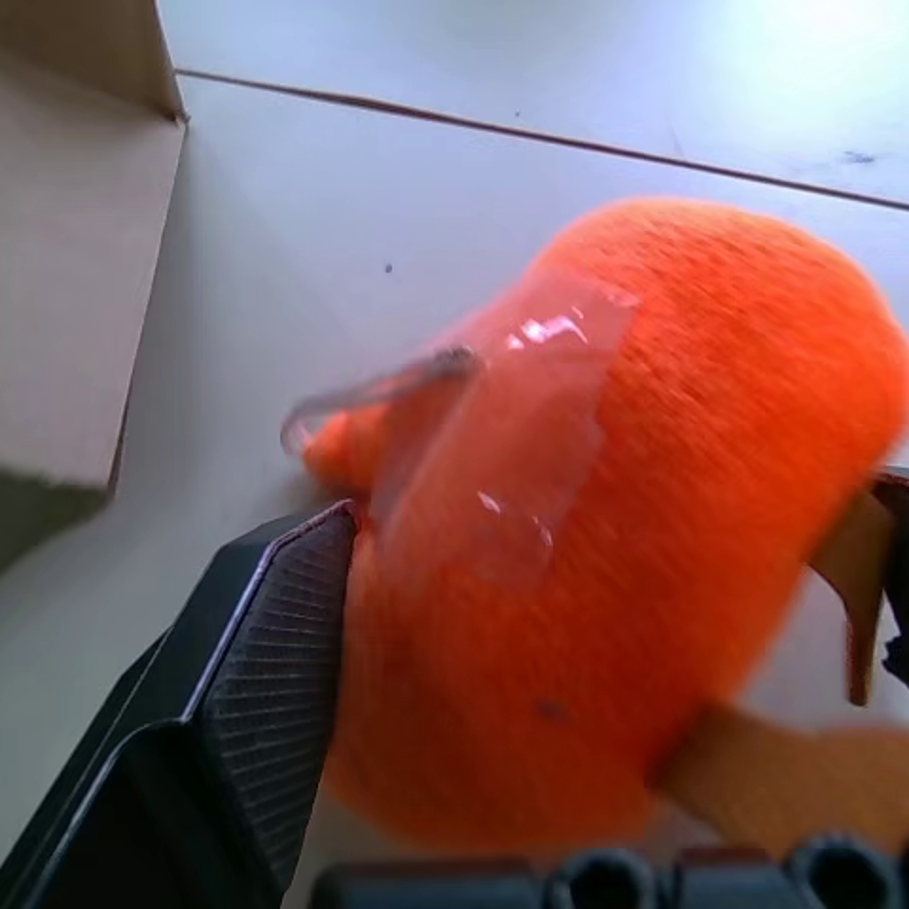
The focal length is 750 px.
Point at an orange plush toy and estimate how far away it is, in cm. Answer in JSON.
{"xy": [675, 495], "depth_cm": 8.0}
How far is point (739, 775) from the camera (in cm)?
7.8
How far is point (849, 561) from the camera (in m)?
0.09
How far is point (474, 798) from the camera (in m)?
0.08
